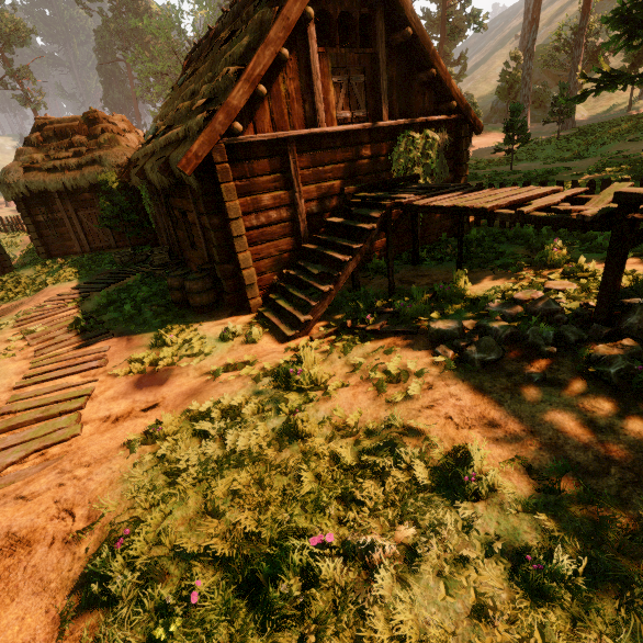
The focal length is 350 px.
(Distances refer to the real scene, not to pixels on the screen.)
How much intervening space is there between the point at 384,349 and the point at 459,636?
11.7ft

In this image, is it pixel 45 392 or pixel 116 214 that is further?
pixel 116 214

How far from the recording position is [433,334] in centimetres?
516

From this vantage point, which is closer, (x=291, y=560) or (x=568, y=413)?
(x=291, y=560)

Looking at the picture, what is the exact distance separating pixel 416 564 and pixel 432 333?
3055mm

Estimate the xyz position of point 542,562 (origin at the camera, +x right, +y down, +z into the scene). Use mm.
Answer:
(1620, 1760, 2574)

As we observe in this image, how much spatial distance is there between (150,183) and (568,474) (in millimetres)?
15643

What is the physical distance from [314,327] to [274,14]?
635 centimetres

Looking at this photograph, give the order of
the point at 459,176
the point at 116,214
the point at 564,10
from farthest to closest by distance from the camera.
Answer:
the point at 564,10 > the point at 116,214 > the point at 459,176

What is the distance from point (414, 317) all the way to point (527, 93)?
3115 centimetres

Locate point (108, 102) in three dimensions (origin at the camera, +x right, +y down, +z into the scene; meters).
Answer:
(-40.22, -41.38, 66.23)

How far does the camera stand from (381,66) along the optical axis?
8822mm

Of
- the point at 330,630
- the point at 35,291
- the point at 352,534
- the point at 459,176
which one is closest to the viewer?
the point at 330,630

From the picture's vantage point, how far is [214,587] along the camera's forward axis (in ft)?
9.24

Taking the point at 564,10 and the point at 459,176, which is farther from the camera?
the point at 564,10

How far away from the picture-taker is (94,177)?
16613mm

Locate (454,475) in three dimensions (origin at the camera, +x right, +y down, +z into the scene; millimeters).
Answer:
(1299, 1496, 3420)

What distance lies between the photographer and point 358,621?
257cm

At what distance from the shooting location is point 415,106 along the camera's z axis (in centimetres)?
993

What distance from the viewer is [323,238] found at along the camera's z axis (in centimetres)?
777

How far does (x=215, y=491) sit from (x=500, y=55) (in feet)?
291

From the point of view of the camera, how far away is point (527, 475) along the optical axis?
327 centimetres

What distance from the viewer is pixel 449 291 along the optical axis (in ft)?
22.0
